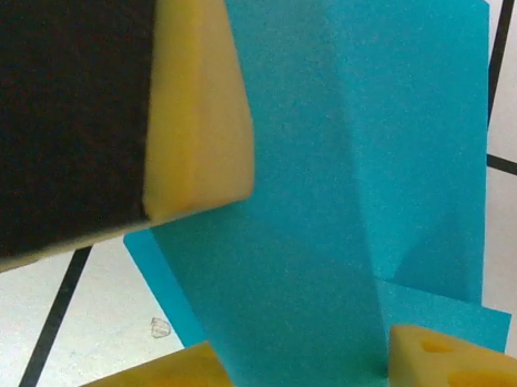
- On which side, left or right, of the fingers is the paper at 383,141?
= right
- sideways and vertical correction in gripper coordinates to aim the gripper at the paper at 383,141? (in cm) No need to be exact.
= right by 2, up by 3
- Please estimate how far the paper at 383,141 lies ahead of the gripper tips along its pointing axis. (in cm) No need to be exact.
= 5
